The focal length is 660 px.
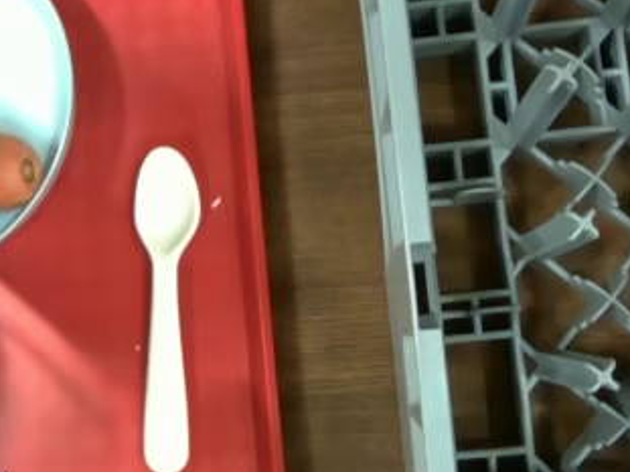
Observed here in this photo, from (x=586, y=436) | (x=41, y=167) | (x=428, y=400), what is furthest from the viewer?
(x=41, y=167)

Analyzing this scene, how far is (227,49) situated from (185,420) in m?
0.186

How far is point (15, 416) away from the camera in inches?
13.00

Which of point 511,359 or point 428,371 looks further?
point 511,359

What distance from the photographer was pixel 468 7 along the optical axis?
0.318 meters

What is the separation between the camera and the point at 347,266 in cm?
32.3

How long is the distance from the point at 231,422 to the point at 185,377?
32mm

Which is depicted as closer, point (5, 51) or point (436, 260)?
point (436, 260)

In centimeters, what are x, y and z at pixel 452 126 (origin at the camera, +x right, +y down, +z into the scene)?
(6.8, -5.3, 32.5)

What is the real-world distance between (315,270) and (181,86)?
0.118 m

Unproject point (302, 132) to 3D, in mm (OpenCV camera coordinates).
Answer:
(-6, -52, 335)

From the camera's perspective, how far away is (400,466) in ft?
1.013

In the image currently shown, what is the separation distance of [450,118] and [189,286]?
154mm

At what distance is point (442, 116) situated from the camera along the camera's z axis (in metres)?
0.326

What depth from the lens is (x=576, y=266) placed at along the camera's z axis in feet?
1.005

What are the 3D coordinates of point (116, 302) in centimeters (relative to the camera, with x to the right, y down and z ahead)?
(-10.0, 3.4, 33.1)

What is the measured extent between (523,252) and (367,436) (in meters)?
0.114

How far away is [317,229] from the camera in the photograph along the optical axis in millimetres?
328

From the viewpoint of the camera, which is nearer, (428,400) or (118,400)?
(428,400)

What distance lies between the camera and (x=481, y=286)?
0.312 m

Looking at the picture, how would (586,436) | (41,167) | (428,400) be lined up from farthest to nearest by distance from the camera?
(41,167) > (586,436) > (428,400)

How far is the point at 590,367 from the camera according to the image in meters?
0.222

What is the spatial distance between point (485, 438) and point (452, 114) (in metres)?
0.157
